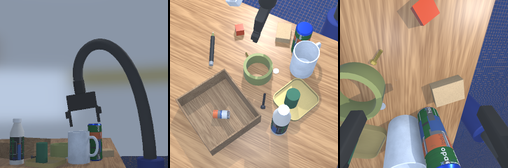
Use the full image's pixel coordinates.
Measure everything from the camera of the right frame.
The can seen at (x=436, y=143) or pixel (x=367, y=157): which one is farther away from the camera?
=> pixel (x=367, y=157)
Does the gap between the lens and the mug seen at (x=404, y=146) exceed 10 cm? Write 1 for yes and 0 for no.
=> 1
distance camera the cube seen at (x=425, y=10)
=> 15.3 cm
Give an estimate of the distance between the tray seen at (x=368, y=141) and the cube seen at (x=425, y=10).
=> 31.6 cm
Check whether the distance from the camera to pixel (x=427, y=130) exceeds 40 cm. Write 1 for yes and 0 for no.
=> 0
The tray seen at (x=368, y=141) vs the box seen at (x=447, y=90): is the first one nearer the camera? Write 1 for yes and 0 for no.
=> 0
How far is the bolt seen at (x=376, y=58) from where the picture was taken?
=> 19.0 cm
